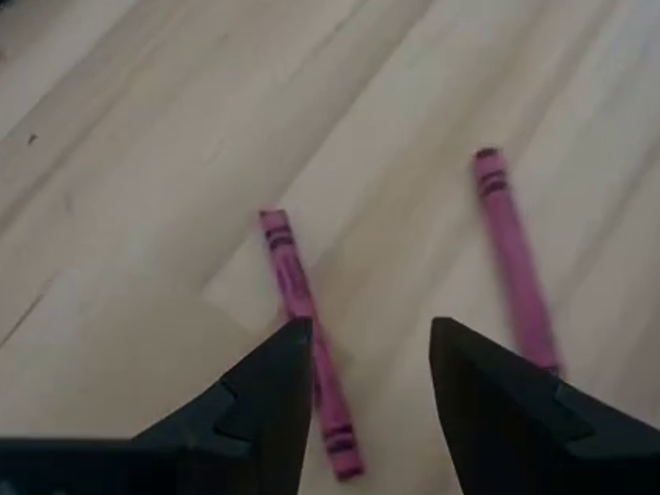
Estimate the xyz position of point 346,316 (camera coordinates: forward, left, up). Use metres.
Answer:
(0.152, -0.005, -0.021)

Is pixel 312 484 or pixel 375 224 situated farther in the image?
pixel 375 224

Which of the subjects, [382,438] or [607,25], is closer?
[382,438]

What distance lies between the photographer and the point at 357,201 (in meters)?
0.163

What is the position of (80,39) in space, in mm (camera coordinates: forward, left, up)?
(183, 91, 75)

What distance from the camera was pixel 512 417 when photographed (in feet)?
0.227

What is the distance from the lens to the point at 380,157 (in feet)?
0.550

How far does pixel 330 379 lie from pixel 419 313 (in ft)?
0.109

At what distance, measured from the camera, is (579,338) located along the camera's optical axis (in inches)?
5.86

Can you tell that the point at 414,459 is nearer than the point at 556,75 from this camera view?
Yes

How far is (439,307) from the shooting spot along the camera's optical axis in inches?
5.99

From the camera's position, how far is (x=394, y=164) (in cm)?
16.7

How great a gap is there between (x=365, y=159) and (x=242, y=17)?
0.073 meters

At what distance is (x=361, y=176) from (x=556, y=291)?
70 millimetres

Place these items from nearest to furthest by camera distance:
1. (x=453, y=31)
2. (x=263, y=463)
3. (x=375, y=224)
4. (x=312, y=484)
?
(x=263, y=463), (x=312, y=484), (x=375, y=224), (x=453, y=31)

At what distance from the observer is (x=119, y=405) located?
144mm

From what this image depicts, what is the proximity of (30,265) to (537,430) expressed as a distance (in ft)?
0.504

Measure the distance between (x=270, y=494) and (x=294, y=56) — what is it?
0.153 m

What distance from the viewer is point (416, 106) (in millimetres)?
174

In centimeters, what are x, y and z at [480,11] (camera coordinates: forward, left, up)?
(18.6, -5.5, 8.7)

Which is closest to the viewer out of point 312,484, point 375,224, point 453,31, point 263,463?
point 263,463

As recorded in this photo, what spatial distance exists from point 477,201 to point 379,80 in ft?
0.180

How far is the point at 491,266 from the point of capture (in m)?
0.156
